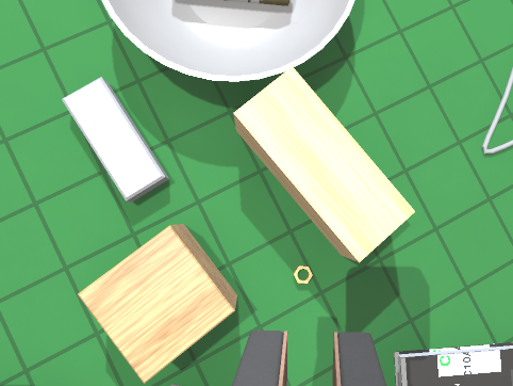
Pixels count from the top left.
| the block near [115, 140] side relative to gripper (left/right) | Left |
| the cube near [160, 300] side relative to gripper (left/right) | Left |
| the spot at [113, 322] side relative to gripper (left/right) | Left |
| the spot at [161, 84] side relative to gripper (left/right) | Left |
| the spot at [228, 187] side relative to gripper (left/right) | Left |
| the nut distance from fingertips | 15.8 centimetres |
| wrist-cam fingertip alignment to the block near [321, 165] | Right by 0.4 centimetres, up by 1.9 centimetres |
